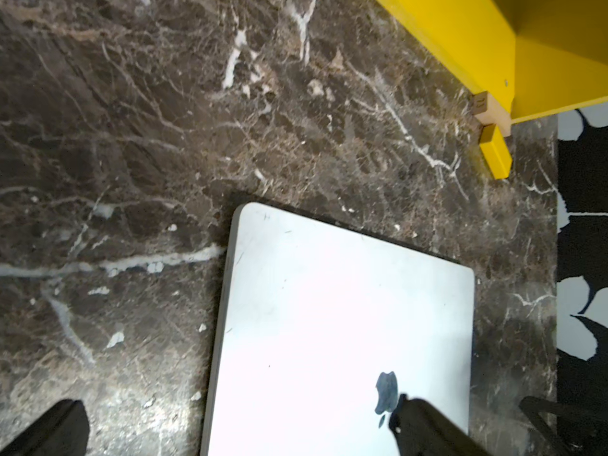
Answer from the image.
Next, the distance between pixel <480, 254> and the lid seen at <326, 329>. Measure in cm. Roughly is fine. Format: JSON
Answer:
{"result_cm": 29}
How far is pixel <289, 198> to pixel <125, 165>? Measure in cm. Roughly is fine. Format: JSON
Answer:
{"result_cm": 11}
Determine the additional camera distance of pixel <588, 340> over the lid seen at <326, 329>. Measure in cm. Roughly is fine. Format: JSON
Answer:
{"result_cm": 48}
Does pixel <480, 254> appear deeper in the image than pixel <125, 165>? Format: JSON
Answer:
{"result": true}
